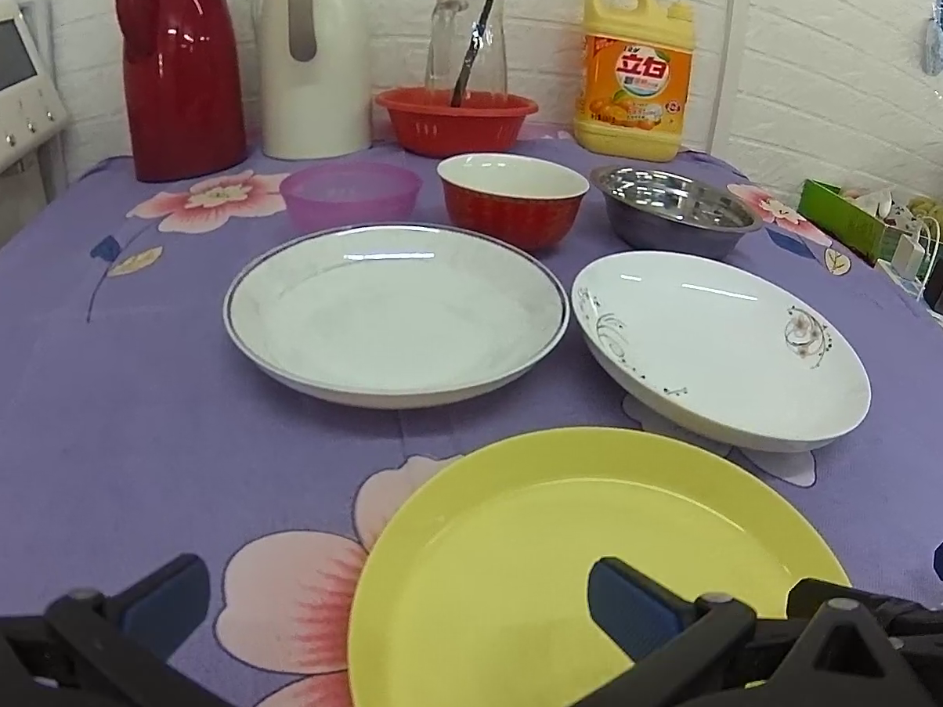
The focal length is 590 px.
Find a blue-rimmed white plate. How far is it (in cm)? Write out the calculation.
Pixel: (395, 313)
Edges: (223, 317), (568, 317)
Size in the image = 568 - 223 = 345 px
Actual size ≈ 16.9 cm
Distance = focal length × actual size / size in the image = 590 × 16.9 / 345 = 28.9 cm
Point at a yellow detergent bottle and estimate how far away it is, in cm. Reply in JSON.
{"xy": [634, 71], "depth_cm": 57.3}
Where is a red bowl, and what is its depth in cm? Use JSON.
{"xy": [511, 199], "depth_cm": 34.2}
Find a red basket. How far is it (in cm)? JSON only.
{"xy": [457, 118], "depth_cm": 53.8}
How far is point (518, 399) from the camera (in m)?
0.27
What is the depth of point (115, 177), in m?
0.58
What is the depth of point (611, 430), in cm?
22.6
